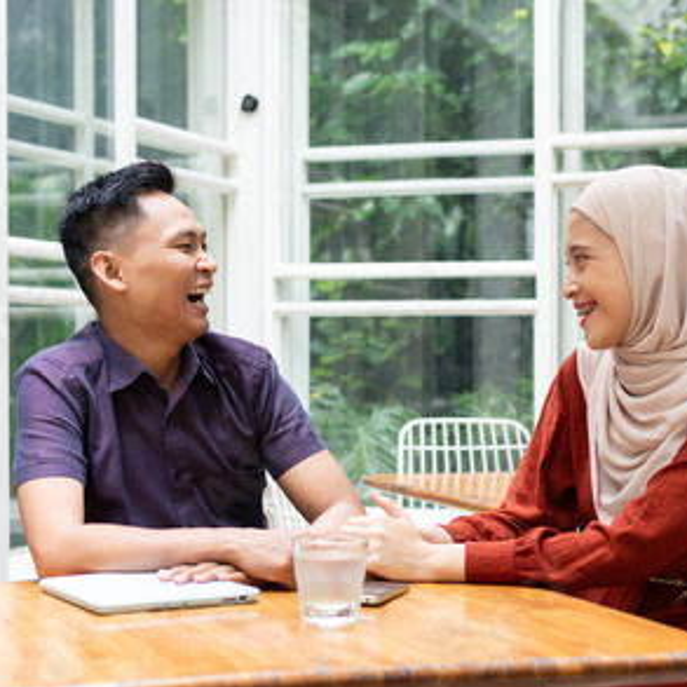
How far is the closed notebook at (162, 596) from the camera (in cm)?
148.3
